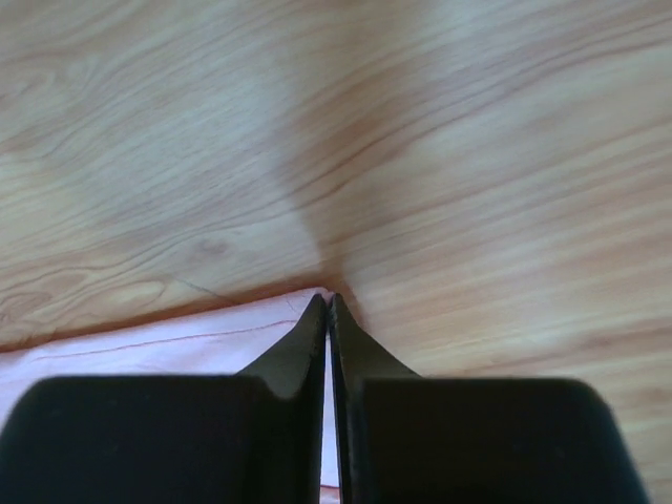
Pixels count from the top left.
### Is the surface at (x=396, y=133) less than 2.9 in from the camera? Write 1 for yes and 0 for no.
0

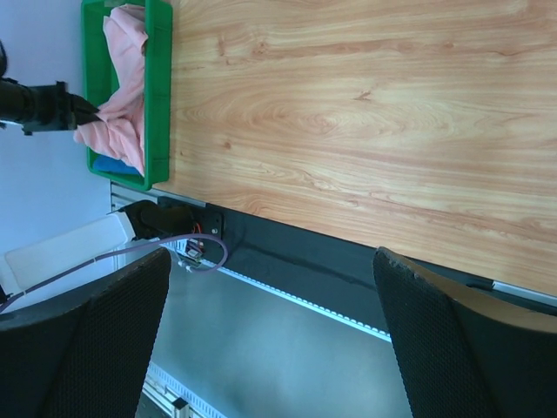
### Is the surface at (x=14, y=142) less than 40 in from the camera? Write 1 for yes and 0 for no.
1

